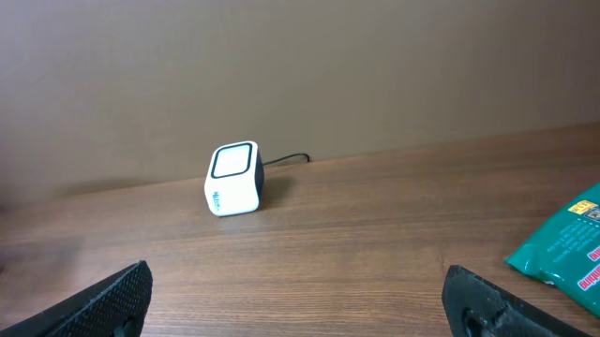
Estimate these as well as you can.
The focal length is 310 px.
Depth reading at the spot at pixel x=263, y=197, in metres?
0.556 m, roughly.
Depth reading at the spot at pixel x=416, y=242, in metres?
0.371 m, roughly.
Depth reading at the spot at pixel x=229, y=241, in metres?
0.458 m, roughly.
